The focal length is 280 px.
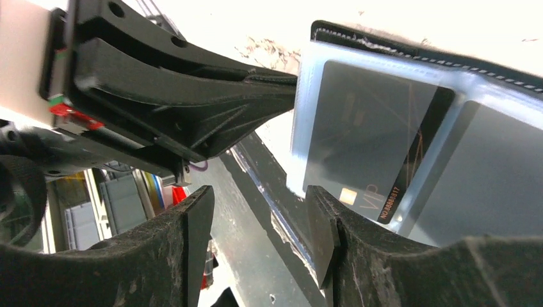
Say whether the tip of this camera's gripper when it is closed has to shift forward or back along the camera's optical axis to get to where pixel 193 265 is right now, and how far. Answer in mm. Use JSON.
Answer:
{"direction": "back", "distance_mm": 41}

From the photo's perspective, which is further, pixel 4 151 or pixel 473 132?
pixel 4 151

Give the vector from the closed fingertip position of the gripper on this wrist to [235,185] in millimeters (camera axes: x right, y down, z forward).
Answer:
(-48, 25, 259)

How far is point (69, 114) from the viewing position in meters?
0.110

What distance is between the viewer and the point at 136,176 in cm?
218.3

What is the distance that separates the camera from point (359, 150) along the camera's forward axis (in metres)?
0.140

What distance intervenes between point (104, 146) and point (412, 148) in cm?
14.5

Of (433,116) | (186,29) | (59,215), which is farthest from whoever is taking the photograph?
(59,215)

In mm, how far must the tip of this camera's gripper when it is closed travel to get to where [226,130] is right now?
55

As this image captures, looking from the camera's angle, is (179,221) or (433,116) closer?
(179,221)

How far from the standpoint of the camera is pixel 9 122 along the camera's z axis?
0.147 metres

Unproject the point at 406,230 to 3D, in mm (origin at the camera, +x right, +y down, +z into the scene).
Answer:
(70, 40, 146)

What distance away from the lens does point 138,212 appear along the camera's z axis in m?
1.974

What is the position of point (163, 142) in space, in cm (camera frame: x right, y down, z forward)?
(-6.3, -0.7, 15.7)

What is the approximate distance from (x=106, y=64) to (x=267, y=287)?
0.415 metres

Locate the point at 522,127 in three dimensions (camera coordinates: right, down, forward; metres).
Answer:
(0.088, -0.010, 0.097)

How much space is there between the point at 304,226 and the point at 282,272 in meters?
0.123

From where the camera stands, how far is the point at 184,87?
139mm

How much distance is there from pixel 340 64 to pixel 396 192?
7.0 cm

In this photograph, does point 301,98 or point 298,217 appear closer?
point 301,98

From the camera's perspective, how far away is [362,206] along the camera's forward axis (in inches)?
6.10

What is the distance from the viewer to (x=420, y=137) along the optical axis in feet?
0.405

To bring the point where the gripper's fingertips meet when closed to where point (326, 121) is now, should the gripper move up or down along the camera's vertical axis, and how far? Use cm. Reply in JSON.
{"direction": "up", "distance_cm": 3.5}

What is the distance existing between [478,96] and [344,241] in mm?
76

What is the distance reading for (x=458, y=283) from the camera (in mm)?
37

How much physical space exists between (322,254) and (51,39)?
147 millimetres

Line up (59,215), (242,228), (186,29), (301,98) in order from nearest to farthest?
(301,98) → (186,29) → (242,228) → (59,215)
